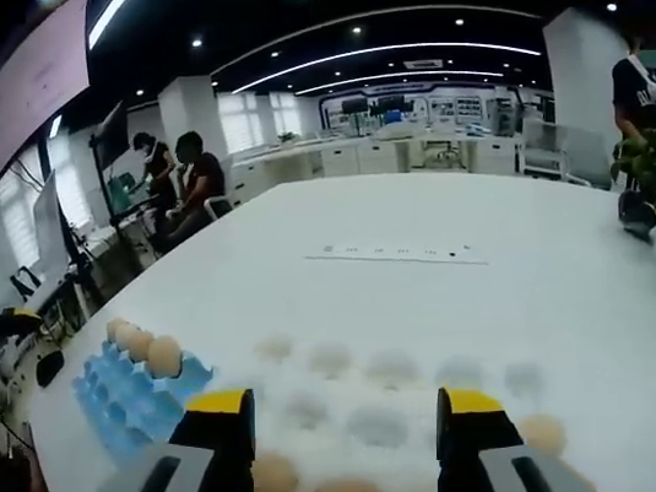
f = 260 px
**How far is the surface at (488,388) from me, looking through this camera? [cm] Round it. Reply in plain English.**
Along the camera's viewing axis, the surface at (488,388) is 16 centimetres out.

**I need to know which of the white tray at pixel (439,378) and the surface at (335,182) is farther from the camera. Reply in plain English.**
Between the white tray at pixel (439,378) and the surface at (335,182), the more distant from the lens is the surface at (335,182).

**The surface at (493,162) from the white tray at pixel (439,378), distance? [cm] Round it. Reply in plain English.**
Going straight from the surface at (493,162) to the white tray at pixel (439,378) covers 251 centimetres.

**farther from camera: the surface at (216,140) than the surface at (222,379)? True or false?**
True.

**how far is it the surface at (216,140) to the surface at (222,379)
[cm] Round it. Reply in plain English.**
The estimated distance from the surface at (222,379) to the surface at (216,140) is 474 centimetres.

**How much distance separates the camera from the surface at (137,368)? [cm] Round it. Reply in plain English.**
Measured from the camera, the surface at (137,368) is 20 centimetres away.

